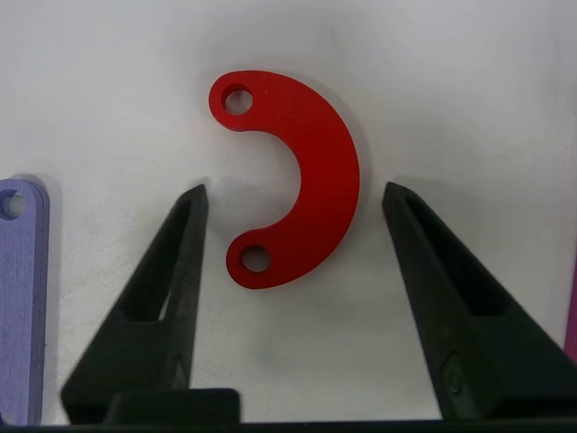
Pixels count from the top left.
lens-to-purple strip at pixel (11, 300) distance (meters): 0.121
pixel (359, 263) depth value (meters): 0.130
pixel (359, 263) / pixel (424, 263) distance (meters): 0.036
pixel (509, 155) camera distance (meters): 0.132
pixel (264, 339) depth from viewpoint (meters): 0.128
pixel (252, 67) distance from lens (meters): 0.132
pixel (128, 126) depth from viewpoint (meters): 0.130
